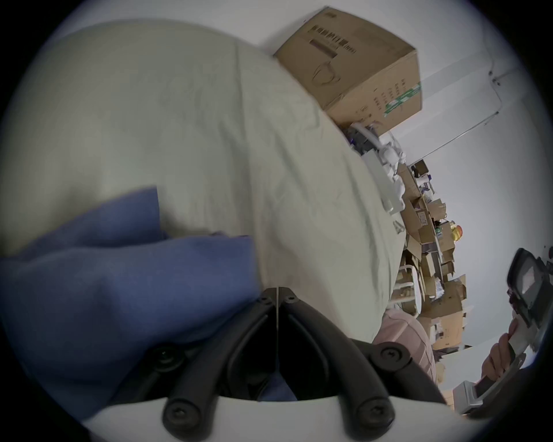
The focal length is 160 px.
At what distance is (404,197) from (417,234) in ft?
1.273

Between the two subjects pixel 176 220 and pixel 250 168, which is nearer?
pixel 176 220

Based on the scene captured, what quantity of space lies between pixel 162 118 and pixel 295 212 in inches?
6.09

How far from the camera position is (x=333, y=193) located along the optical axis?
0.793 feet

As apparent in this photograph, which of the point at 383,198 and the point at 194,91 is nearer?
the point at 194,91

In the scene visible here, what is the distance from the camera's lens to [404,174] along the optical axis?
1234mm

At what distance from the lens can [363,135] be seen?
560 millimetres

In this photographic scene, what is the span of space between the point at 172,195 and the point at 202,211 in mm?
24

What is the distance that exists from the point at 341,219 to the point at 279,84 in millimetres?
379

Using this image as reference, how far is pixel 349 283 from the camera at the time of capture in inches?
7.25

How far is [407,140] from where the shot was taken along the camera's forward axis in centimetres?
173.2

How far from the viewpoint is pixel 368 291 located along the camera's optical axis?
212mm

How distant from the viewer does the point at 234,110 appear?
0.530 ft

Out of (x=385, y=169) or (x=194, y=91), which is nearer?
(x=194, y=91)

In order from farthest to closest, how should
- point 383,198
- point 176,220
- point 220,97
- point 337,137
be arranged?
point 383,198, point 337,137, point 220,97, point 176,220

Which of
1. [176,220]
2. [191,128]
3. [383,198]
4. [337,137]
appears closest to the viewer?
[176,220]

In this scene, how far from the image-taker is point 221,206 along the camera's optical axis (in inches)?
4.45

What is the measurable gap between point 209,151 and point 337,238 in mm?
175

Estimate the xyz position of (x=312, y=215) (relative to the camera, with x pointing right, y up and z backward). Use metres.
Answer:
(0.040, 0.007, -0.182)

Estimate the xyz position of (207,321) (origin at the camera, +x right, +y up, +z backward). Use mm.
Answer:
(-34, -50, -67)

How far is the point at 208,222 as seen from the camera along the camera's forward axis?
103 mm

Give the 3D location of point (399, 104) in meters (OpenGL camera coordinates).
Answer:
(0.603, 0.575, -0.510)

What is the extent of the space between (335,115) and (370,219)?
486mm
